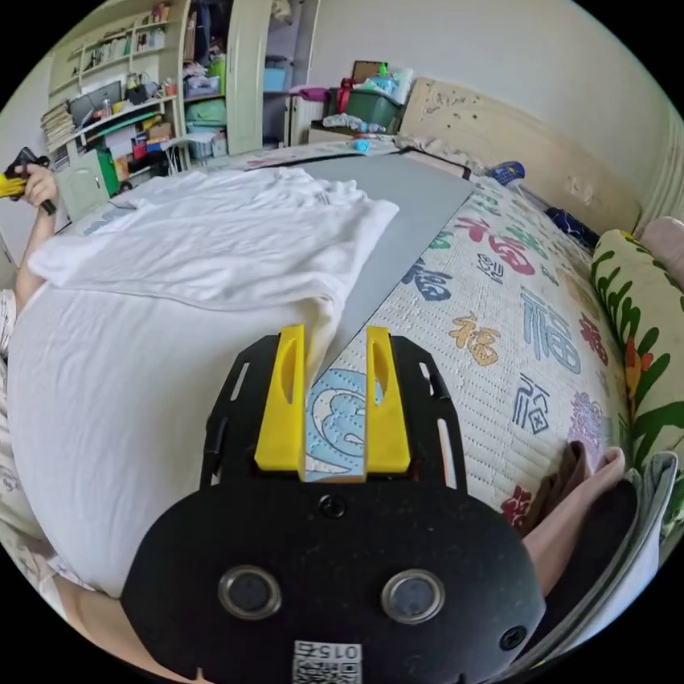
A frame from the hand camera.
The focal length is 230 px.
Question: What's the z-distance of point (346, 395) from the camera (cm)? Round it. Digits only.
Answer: 20

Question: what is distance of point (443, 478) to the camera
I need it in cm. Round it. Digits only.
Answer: 6

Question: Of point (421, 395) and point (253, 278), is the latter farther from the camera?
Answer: yes

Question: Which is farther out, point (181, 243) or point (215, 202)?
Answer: point (215, 202)

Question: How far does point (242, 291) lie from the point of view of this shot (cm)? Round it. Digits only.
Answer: 22

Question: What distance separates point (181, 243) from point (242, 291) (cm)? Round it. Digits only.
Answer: 16

